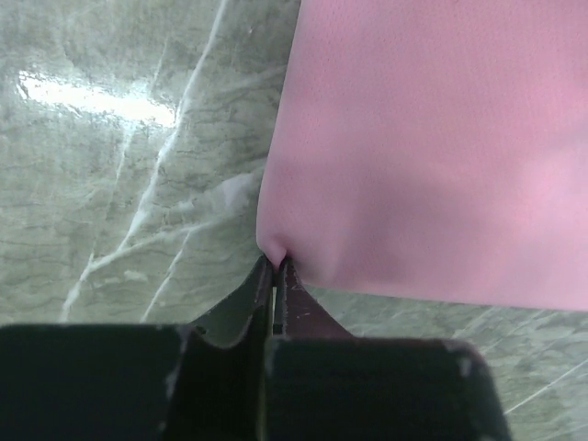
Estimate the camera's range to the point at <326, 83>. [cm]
11 cm

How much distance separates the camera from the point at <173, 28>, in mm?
101 mm

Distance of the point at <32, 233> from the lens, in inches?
5 in

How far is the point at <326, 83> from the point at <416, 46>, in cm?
3 cm

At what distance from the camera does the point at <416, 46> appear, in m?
0.11 m

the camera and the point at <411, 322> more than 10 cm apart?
yes

